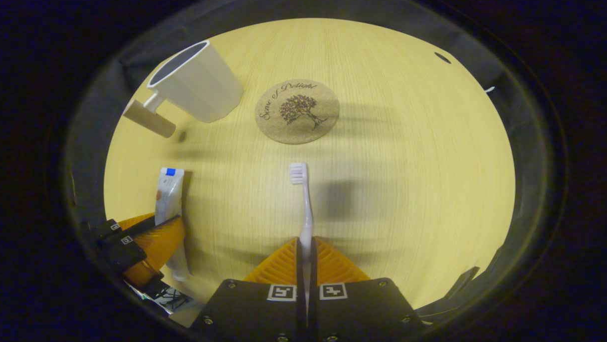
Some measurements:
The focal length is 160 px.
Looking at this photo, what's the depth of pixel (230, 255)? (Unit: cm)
About 13 centimetres

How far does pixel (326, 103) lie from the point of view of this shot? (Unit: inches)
About 6 inches

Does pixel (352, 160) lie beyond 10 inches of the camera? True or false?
False

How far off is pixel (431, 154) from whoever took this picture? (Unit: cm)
About 13 centimetres

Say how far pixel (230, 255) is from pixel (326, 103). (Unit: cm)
About 20 centimetres

